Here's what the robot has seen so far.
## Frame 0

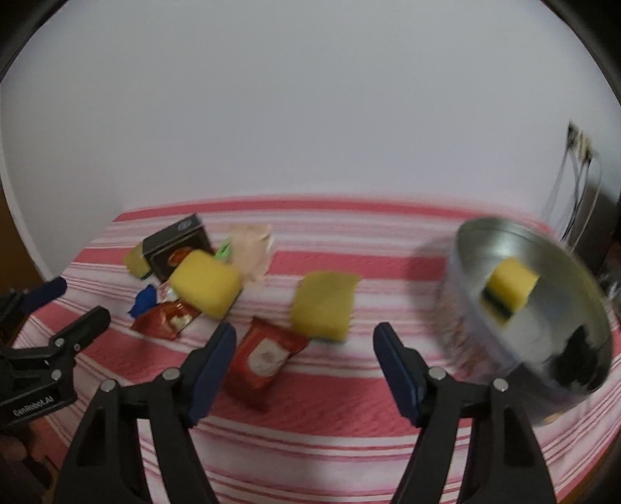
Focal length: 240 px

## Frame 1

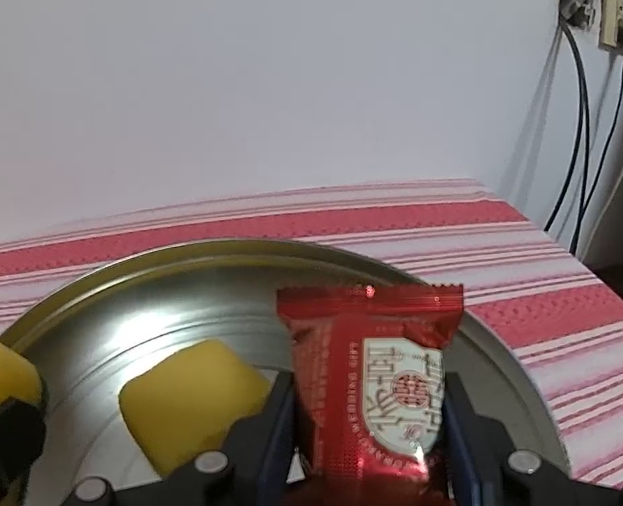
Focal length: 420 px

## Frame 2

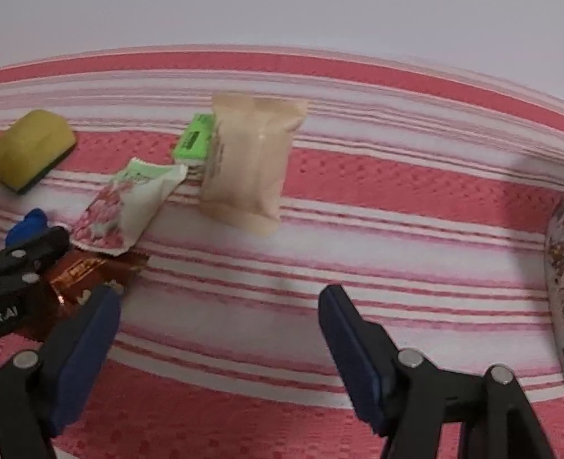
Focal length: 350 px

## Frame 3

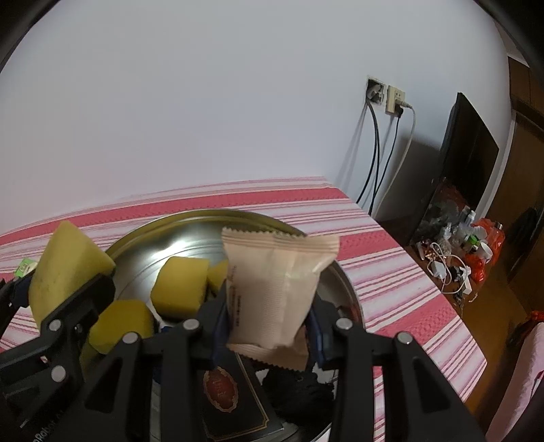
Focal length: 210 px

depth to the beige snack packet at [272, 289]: 9cm.
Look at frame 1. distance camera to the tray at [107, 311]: 22cm.
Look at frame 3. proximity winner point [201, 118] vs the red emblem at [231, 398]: The red emblem at [231, 398].
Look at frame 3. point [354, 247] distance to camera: 32cm.
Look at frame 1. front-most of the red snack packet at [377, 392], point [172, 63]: The red snack packet at [377, 392].
